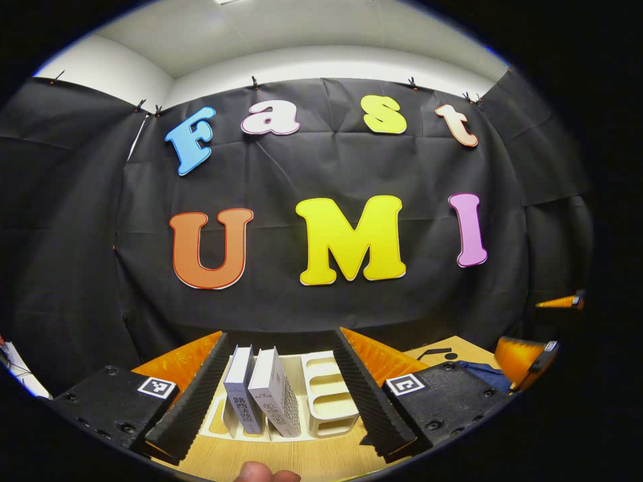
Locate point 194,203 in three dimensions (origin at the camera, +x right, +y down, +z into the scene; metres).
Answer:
(-0.390, -0.135, 0.567)

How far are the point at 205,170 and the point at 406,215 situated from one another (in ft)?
2.197

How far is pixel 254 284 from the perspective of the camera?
0.569m

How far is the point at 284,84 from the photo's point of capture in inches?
26.61

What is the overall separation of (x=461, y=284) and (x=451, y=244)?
0.581 feet

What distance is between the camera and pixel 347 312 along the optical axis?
599 millimetres

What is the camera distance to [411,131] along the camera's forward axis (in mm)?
684

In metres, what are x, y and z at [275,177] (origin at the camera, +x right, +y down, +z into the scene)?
(-0.134, -0.221, 0.607)

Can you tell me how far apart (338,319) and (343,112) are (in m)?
0.826

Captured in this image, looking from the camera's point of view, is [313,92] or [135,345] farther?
[313,92]

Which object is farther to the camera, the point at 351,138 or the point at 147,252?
the point at 351,138

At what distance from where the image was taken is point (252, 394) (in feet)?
0.644

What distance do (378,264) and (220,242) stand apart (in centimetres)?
47.2

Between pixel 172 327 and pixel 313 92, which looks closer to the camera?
pixel 172 327

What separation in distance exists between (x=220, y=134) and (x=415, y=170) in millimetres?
706

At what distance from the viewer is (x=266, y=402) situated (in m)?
0.200

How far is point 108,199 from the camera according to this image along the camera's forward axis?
443 millimetres

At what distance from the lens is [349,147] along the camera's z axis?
651 millimetres

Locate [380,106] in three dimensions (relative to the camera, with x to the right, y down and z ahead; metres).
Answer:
(0.275, -0.623, 0.688)

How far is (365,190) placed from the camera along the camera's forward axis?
63.6 centimetres

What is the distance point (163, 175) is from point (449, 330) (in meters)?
1.251
